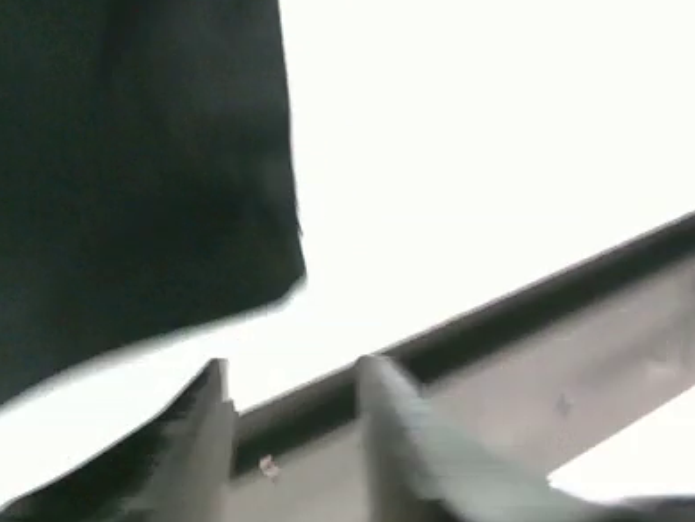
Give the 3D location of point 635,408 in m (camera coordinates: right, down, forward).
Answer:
(0.166, 0.086, 0.409)

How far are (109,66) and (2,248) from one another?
4.8cm

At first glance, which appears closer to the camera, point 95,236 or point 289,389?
point 95,236

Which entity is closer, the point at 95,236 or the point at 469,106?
the point at 95,236

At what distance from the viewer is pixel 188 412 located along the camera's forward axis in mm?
106

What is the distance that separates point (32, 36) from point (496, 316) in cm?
20.4

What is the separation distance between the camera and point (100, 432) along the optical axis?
20.1cm

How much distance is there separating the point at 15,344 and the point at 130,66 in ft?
0.253

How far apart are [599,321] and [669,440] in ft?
0.618

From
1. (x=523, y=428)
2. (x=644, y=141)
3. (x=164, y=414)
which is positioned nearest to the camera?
(x=164, y=414)

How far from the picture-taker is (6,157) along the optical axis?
0.467 feet

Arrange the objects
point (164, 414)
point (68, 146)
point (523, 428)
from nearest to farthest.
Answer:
point (164, 414) → point (68, 146) → point (523, 428)

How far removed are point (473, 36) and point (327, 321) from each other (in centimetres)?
9.8

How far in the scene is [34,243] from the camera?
156mm

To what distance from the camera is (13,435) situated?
0.185m

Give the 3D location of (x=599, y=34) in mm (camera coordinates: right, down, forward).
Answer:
(81, -73, 233)

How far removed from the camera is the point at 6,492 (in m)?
0.193

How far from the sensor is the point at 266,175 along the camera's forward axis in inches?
7.25

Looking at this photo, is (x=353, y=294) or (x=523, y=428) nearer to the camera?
(x=353, y=294)

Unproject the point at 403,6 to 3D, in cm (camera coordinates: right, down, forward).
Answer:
(1.4, -6.6, 18.6)

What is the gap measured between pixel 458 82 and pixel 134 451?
15.5cm

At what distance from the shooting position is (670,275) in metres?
0.347

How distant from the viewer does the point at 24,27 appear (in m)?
0.132
